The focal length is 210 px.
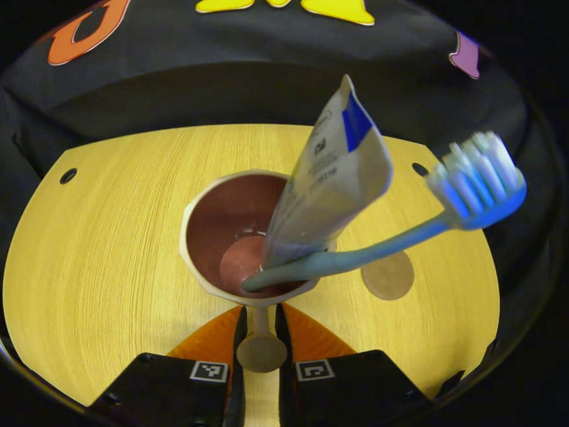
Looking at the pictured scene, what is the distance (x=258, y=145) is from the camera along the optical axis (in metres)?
0.386

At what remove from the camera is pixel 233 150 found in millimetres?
369

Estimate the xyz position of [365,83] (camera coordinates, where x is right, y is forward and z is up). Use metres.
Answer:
(0.180, 0.331, 0.308)

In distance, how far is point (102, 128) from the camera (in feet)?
0.987

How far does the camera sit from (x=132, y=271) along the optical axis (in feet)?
0.697

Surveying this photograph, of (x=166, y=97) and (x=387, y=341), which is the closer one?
(x=387, y=341)

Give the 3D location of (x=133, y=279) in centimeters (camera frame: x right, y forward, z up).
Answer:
(-19.6, 20.6, -9.7)

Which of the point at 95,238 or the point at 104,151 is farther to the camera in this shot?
the point at 104,151

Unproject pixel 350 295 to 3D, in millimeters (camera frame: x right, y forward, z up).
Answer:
(83, 225, -110)

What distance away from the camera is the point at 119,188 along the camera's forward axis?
0.289 metres

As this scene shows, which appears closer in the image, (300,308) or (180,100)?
(300,308)

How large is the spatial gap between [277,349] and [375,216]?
11.74 inches

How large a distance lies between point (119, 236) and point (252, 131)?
1.138 ft

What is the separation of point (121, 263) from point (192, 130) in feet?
1.123

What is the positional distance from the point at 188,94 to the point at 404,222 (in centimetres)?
48.8

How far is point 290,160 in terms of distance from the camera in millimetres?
370

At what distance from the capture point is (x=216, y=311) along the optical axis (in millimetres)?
202

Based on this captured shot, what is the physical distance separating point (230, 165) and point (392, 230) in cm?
30.4

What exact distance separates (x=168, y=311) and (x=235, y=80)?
445 mm

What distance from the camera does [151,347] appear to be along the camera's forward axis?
0.522 feet

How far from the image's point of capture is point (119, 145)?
0.353 m
